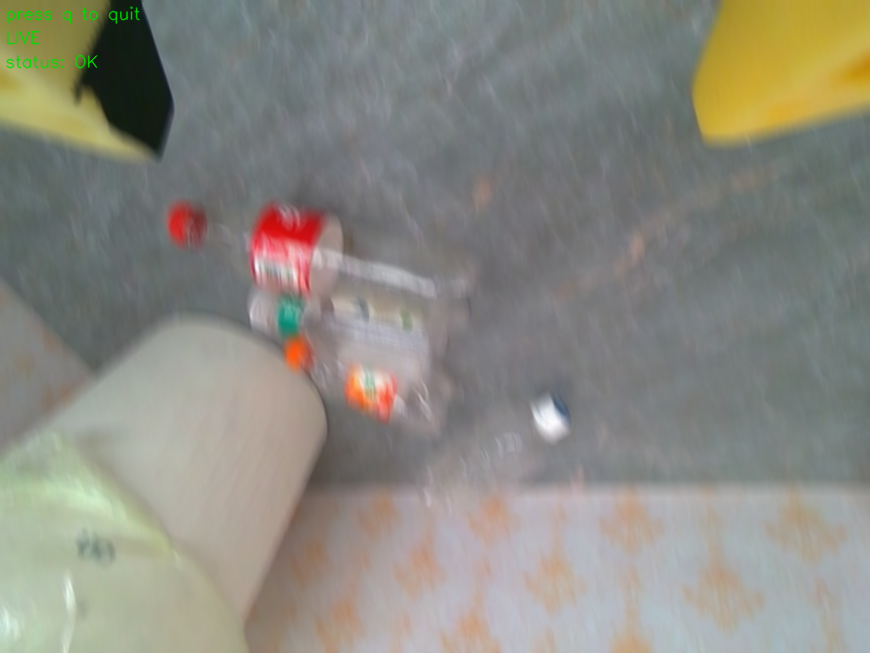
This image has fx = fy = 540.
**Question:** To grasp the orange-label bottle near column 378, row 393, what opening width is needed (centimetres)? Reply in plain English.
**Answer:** I'd put it at 4.2 centimeters.

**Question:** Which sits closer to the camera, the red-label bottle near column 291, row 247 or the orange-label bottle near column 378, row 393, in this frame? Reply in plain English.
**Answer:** The red-label bottle is closer.

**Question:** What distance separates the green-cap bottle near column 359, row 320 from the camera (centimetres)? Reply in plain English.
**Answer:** It's about 41.5 centimeters away.

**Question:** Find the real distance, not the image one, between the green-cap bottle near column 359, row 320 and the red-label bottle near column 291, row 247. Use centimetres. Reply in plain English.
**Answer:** 7.7 centimeters

